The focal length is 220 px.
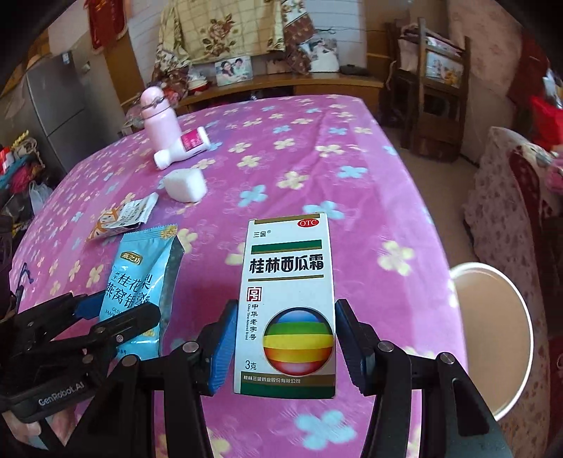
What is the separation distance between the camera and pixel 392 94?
1119 millimetres

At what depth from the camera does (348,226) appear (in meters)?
0.22

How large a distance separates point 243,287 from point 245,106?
64.0cm

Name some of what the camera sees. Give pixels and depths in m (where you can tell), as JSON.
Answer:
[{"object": "white medicine box", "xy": [287, 303], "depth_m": 0.106}, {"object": "white bin", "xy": [493, 335]}, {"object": "blue packet", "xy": [141, 282], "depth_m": 0.140}]

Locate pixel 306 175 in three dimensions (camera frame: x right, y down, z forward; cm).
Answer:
(3.1, -10.4, 28.8)

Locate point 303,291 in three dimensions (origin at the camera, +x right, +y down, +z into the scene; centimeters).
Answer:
(1.0, 2.1, 10.7)

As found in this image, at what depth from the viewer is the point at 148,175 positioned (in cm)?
36.9

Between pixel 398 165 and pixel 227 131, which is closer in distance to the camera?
pixel 398 165

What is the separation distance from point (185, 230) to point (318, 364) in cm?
22.6

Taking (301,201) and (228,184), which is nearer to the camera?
(301,201)

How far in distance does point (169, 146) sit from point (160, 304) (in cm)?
35.1

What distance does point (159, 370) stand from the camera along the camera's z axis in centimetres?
6.5

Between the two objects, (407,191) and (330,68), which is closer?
(407,191)

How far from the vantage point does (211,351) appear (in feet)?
0.25

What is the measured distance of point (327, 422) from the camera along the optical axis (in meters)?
0.12

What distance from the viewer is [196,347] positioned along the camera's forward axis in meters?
0.07

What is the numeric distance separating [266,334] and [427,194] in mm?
1096

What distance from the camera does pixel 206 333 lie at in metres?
0.09
